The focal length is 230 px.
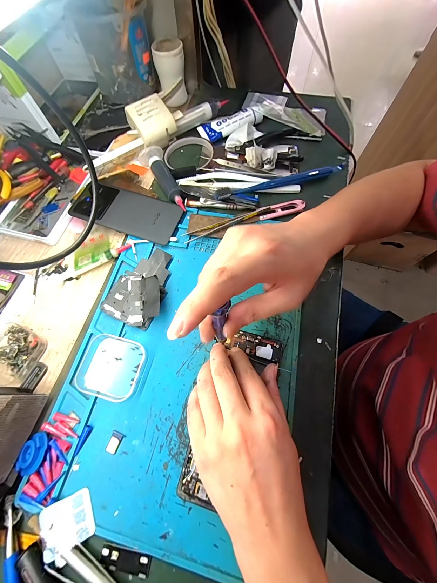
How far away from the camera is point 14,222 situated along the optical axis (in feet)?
1.123

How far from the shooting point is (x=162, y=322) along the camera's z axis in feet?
0.911

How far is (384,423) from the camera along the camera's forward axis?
278 millimetres

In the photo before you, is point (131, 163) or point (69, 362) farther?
point (131, 163)

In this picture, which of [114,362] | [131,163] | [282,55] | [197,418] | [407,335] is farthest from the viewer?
[282,55]

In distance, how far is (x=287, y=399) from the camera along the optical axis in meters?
0.247

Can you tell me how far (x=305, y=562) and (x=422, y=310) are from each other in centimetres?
124.1

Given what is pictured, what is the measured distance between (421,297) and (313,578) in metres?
1.247

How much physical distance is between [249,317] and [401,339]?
27.5 centimetres

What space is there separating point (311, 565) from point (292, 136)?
50.9cm

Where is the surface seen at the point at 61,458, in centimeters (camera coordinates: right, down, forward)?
(-15.6, 16.5, 22.0)

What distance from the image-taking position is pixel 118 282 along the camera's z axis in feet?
0.950

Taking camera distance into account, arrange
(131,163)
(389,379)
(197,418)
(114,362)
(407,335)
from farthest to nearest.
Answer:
(131,163) > (407,335) > (389,379) > (114,362) > (197,418)

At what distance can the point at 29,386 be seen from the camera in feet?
0.815

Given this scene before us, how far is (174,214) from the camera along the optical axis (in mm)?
333

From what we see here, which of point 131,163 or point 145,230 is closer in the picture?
point 145,230

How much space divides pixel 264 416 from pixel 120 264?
25.0 centimetres

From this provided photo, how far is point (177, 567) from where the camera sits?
19.6cm

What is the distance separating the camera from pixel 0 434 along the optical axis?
0.194 metres

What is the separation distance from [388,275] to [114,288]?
124.5 cm

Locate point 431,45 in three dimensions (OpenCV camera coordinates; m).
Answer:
(0.640, -0.743, 0.711)

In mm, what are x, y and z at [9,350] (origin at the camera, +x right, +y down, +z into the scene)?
(-240, 67, 250)
